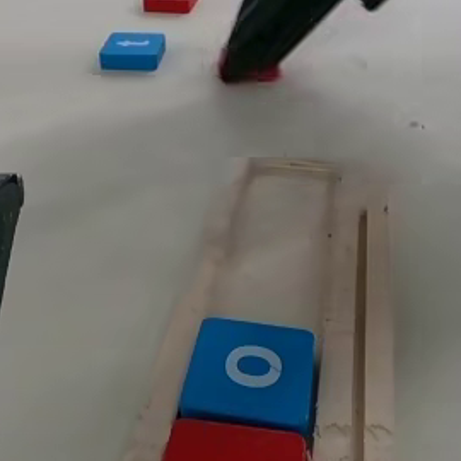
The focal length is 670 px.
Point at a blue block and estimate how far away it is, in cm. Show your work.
Position in the image: (250, 369)
Endpoints: (190, 365), (313, 383)
Apparent size = √((313 - 190)² + (383 - 365)²) = 124 px
Physical size ≈ 2.9 cm
Distance from the camera = focal length × physical size / apparent size = 670 × 2.9 / 124 = 15.7 cm
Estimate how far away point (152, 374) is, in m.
0.17
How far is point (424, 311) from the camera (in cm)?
18.7
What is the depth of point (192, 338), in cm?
17.3
